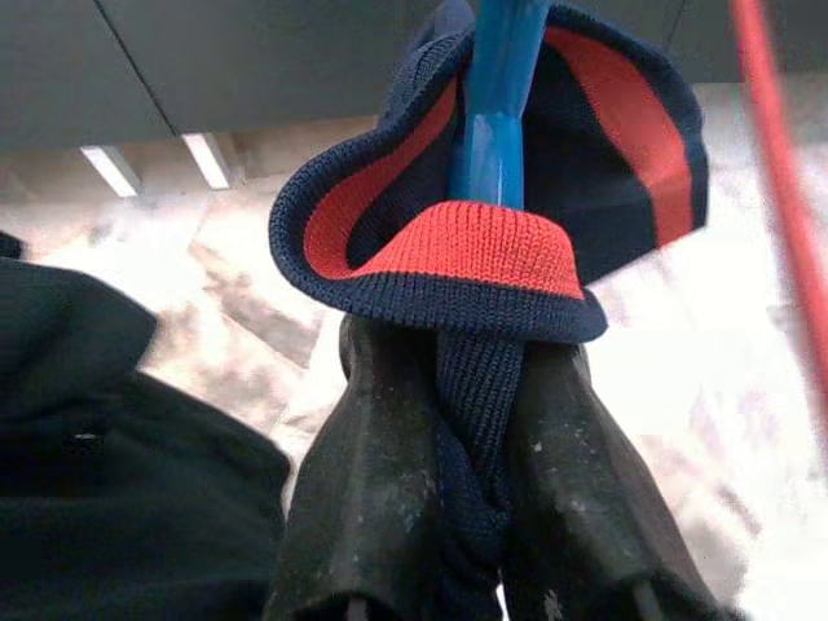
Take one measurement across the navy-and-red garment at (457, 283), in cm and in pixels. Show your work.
Real span ≈ 4.4 cm
Edges: (283, 190), (567, 342)
Span in the image = √((567 - 283)² + (342 - 190)²) = 322 px
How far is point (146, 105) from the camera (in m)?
0.772
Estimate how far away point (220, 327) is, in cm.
89.7
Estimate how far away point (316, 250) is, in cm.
7.6
